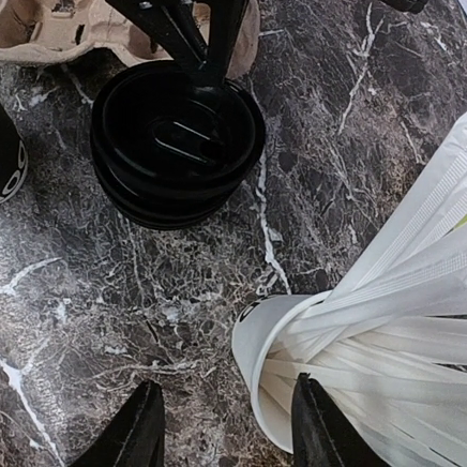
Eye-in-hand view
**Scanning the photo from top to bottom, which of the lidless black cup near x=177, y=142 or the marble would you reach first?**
the lidless black cup

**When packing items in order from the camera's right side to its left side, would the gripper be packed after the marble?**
no

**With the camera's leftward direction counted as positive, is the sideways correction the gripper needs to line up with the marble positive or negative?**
positive

